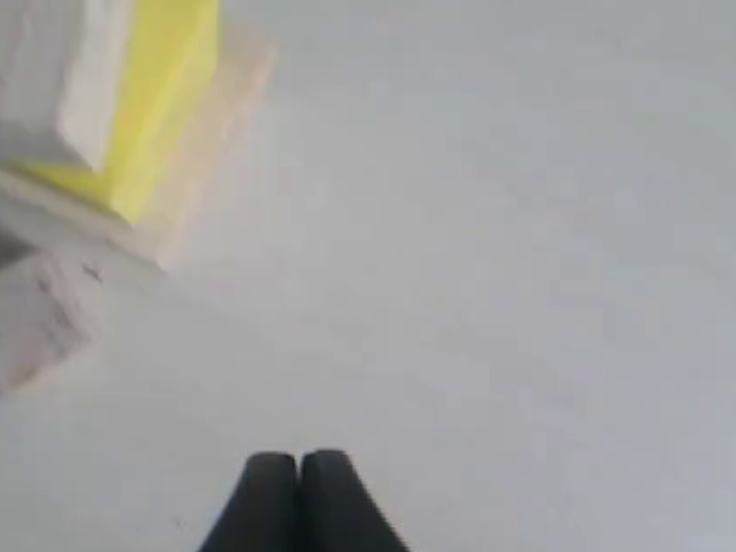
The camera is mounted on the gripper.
Prompt: the depth at the spot at pixel <348, 235>? Answer in cm.
Response: 34.9

Prompt: Nearer to camera: the spot at pixel <165, 47>, or the spot at pixel <522, 100>?
Response: spot at pixel <165, 47>

Prompt: What's the distance from my viewpoint to the spot at pixel <7, 39>? Answer in cm.
Response: 14.7

Prompt: What distance separates the spot at pixel <513, 329> from the camera? Answer in cm.
Response: 35.8

Prompt: How far off is the spot at pixel <213, 235> from whoever took this picture? Answer in cm.
Response: 34.0

Prompt: In the actual world, the spot at pixel <522, 100> is how far from the spot at pixel <78, 371>? Answer in cm.
Response: 20.7

Prompt: If I'm looking through this camera, how far away is the spot at pixel <78, 371>? Answer in cm.
Response: 32.9

